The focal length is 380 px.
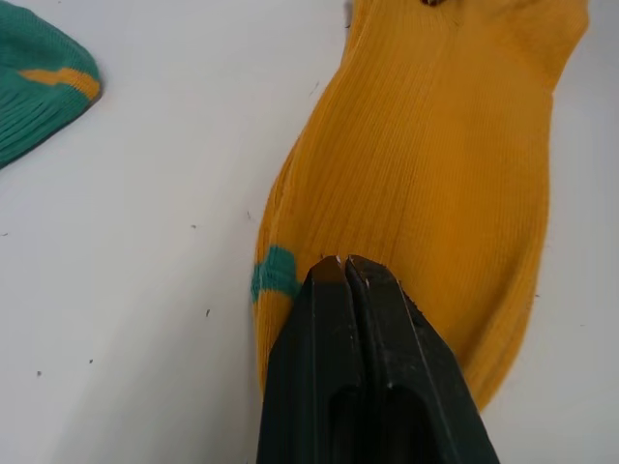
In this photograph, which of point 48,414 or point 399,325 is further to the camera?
point 48,414

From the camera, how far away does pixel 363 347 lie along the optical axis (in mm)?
64

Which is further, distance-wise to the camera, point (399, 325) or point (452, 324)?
point (452, 324)

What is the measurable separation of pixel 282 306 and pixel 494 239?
0.203 feet

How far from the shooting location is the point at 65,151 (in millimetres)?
139

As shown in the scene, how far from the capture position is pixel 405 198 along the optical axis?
113 millimetres

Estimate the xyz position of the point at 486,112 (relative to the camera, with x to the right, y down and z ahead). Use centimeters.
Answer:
(6.3, -4.2, 13.6)

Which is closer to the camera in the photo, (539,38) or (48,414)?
(48,414)

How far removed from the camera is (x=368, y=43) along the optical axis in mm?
148

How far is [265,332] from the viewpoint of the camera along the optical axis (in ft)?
0.296

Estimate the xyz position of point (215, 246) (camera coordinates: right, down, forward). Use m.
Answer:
(-0.027, 0.005, 0.110)

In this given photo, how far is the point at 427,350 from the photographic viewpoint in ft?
0.208

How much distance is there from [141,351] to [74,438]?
0.88 inches

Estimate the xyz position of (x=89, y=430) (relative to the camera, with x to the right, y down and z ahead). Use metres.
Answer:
(-0.050, 0.046, 0.088)

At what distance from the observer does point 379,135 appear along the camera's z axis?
12.4 centimetres

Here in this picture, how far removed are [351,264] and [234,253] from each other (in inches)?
1.49

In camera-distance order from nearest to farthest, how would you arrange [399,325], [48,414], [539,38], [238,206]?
[399,325] < [48,414] < [238,206] < [539,38]

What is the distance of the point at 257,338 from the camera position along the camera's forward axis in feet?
0.302

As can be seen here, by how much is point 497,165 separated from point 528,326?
0.053 metres

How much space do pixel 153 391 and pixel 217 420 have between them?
1.7cm

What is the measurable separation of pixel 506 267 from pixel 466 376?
0.032 metres

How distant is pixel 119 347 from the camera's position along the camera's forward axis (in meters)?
0.097

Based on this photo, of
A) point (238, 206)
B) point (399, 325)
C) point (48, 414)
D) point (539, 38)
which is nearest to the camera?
point (399, 325)
